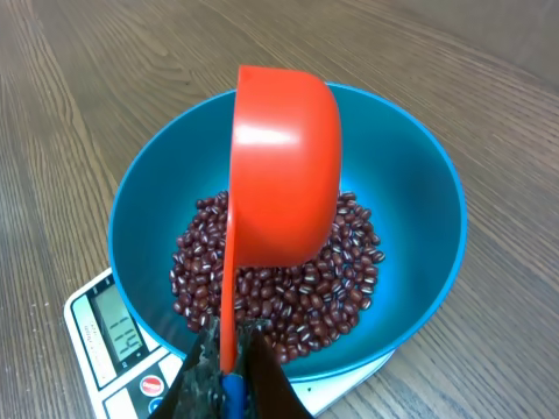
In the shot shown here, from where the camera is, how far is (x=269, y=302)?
0.20 meters

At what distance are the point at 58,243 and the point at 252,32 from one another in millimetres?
321

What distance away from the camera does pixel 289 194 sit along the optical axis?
9.8cm

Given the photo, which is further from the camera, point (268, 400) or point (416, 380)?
point (416, 380)

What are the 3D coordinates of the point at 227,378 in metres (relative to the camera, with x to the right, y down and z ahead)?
(-0.010, 0.031, 0.070)

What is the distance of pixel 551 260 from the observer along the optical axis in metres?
0.26

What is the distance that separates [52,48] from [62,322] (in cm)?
39.4

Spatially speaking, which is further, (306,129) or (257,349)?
(306,129)

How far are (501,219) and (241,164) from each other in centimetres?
25.1

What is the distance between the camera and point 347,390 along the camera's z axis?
0.683ft

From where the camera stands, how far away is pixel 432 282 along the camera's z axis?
0.564 ft

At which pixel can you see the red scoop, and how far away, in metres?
(285, 163), 0.097 metres

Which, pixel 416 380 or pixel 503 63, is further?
pixel 503 63

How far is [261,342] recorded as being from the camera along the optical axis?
8.2cm

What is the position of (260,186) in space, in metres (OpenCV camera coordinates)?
(-0.005, -0.006, 0.096)

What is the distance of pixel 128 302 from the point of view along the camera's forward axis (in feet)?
0.51

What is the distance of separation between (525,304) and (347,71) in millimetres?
257

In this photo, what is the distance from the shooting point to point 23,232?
0.31 meters
